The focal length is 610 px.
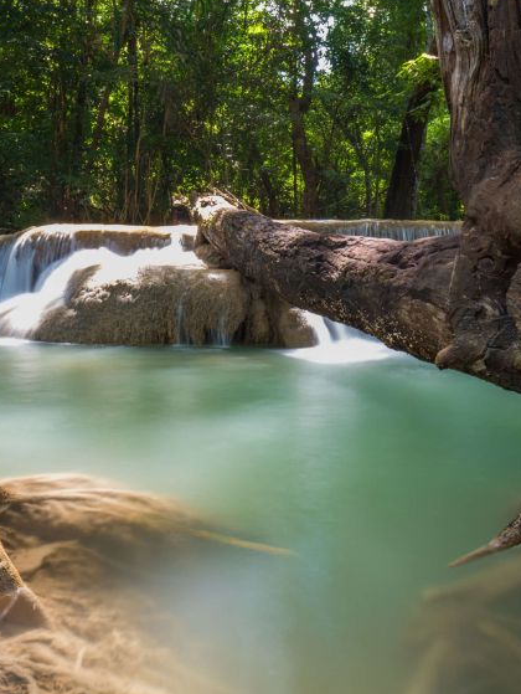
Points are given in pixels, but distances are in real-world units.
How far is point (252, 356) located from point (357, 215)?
13.1 metres

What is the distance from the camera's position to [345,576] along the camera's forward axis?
6.47 feet

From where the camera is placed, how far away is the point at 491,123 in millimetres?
2017

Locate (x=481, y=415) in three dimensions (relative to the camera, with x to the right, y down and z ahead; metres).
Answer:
(1.53, 0.46, 4.16)

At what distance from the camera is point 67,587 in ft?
5.69

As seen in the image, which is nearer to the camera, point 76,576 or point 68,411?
point 76,576

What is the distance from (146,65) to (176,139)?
63.2 inches

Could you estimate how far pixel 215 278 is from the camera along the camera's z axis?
6425mm

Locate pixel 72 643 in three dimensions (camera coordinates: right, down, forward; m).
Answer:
(-0.43, 0.68, 1.49)

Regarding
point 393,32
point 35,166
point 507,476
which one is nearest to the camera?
point 507,476

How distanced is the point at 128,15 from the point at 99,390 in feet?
29.9

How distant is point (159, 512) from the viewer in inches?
92.1

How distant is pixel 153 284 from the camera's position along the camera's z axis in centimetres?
654

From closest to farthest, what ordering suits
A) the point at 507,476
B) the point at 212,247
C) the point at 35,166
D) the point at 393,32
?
the point at 507,476 < the point at 212,247 < the point at 35,166 < the point at 393,32

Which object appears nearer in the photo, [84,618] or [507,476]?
[84,618]

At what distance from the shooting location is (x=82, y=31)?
11.8 meters

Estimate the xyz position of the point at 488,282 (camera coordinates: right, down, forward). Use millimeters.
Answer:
(698, -201, 1820)

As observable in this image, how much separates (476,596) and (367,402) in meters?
2.71

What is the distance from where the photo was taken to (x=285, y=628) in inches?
66.3

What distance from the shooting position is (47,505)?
2250 millimetres

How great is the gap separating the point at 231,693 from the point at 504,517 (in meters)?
1.44

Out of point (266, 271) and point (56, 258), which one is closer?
point (266, 271)

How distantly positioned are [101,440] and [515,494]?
2.14m
